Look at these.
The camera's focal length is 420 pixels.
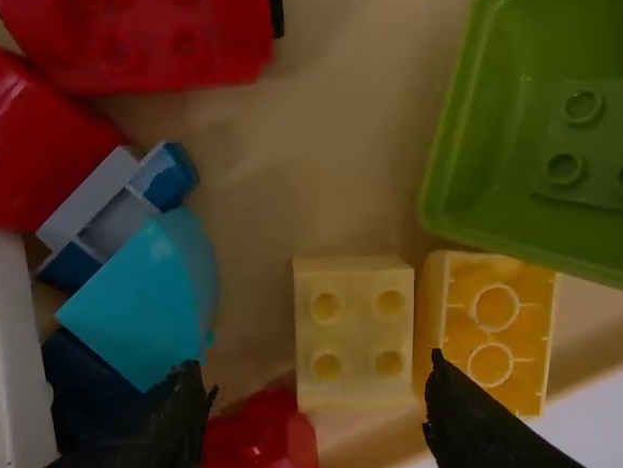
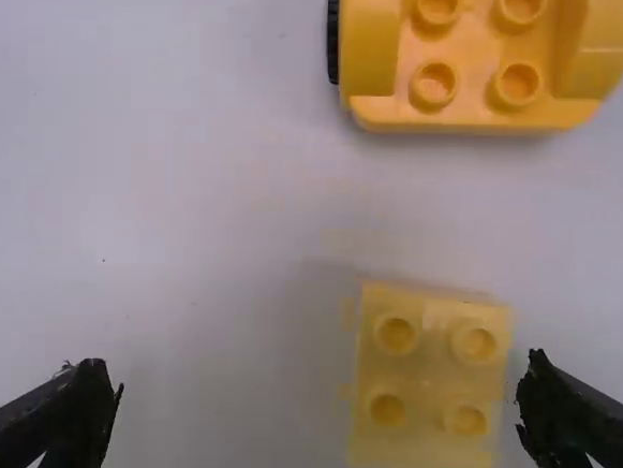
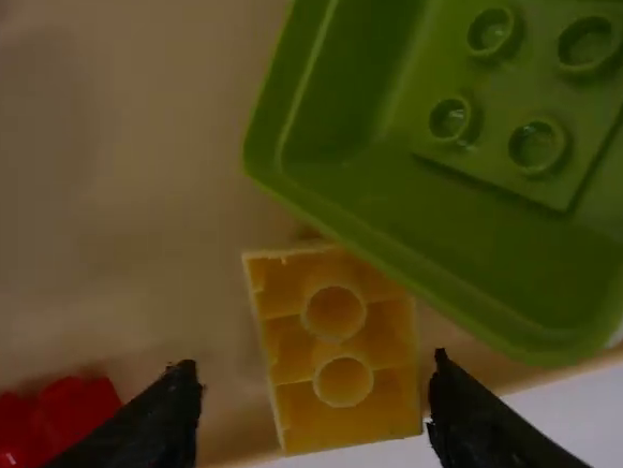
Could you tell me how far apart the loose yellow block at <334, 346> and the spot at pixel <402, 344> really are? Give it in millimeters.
15 millimeters
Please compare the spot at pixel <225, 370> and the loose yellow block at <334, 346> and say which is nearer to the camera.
the loose yellow block at <334, 346>
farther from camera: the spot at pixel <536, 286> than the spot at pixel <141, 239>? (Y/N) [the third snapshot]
N
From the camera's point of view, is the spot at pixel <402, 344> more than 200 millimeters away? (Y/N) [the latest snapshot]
N
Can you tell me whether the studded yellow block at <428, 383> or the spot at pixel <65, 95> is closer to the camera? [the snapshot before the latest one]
the studded yellow block at <428, 383>
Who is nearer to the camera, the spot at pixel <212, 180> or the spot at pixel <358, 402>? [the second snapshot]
the spot at pixel <358, 402>
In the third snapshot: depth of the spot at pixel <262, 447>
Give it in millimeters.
107 millimeters
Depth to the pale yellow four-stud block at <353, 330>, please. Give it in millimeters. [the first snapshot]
114 millimeters
